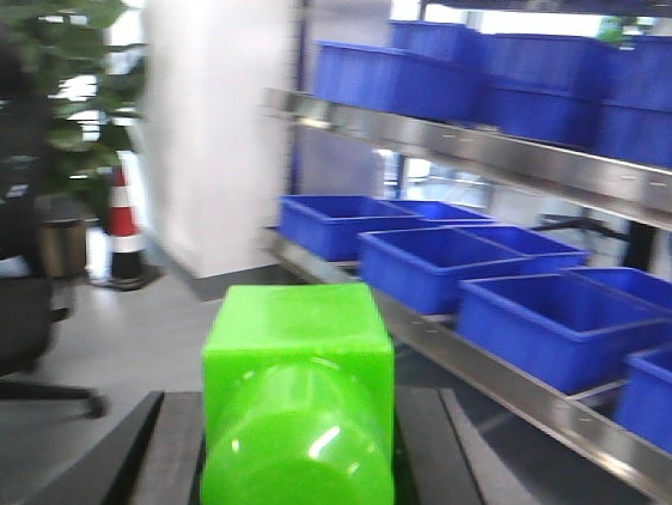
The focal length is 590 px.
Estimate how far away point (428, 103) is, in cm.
169.7
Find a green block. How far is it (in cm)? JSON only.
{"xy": [297, 396], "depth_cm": 8.4}
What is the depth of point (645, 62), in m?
1.314
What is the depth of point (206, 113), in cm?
229.5
